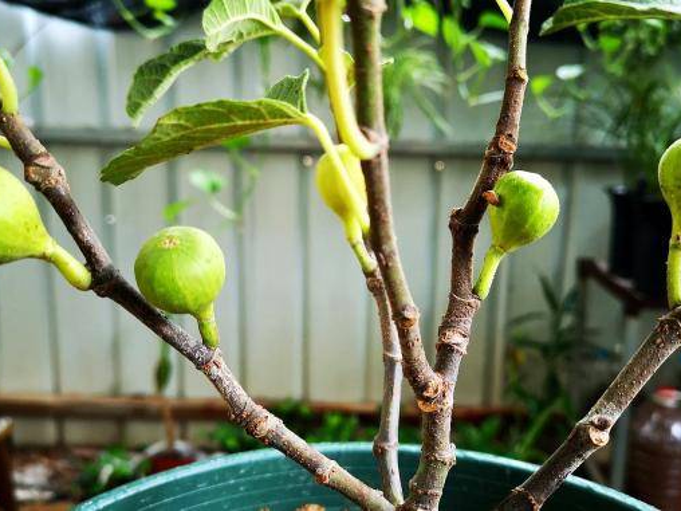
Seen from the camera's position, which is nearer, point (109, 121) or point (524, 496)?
point (524, 496)

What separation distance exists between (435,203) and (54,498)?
4.18 ft

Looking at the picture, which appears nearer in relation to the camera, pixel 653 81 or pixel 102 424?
pixel 653 81

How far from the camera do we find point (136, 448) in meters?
1.97

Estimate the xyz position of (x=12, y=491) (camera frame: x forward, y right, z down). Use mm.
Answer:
(1650, -794, 573)

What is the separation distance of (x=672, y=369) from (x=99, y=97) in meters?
1.71

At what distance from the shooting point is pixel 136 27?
5.20 ft

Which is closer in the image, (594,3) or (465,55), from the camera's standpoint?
(594,3)

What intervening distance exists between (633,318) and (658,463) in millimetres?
374

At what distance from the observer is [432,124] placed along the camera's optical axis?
1.74m

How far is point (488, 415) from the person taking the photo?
185 cm

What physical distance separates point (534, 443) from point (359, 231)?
5.48 ft

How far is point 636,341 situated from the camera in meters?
1.39

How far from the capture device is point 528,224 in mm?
334

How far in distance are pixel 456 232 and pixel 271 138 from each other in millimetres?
1427

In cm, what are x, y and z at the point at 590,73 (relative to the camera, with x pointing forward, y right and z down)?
(170, 66, -48)

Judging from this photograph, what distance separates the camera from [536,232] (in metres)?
0.34

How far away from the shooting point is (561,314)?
172 centimetres

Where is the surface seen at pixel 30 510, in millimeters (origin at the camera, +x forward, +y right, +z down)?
(1736, -792, 652)

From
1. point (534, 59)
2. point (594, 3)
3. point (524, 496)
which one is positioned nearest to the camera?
point (594, 3)

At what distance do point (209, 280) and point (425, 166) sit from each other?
147 centimetres

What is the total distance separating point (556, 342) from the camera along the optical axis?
1710 mm

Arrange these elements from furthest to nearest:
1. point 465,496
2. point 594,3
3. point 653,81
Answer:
point 653,81
point 465,496
point 594,3
